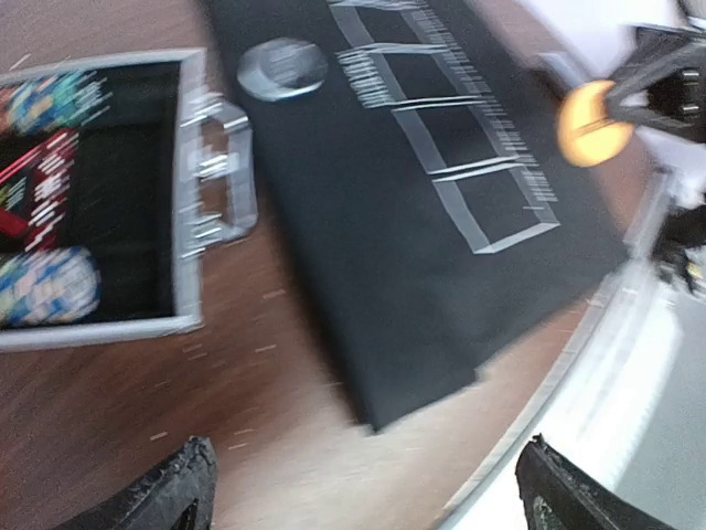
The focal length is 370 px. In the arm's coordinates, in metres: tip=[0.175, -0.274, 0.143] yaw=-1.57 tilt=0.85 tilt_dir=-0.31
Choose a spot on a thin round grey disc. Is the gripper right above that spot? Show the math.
Thin round grey disc: pixel (282, 69)
Spot straight below the gripper: (298, 433)
Offset right in the picture ≈ -0.038 m
Offset up in the picture ≈ 0.268 m
Picture right, in the arm's axes = (cos(yaw), sin(yaw)) = (cos(-1.57), sin(-1.57)) = (0.001, -1.000)
Picture up, in the arm's axes = (-sin(yaw), cos(yaw)) = (1.000, 0.001)
Move = offset right × picture right + offset up × picture up = -0.038 × (0.001, -1.000) + 0.268 × (1.000, 0.001) = (0.268, 0.038) m
Goal = tip + move = (0.175, -0.274) + (0.268, 0.038) = (0.443, -0.236) m
Length of the move = √(0.268² + 0.038²) = 0.271 m
Lined up (within 0.02 m)? 0.271 ≥ 0.02, so no
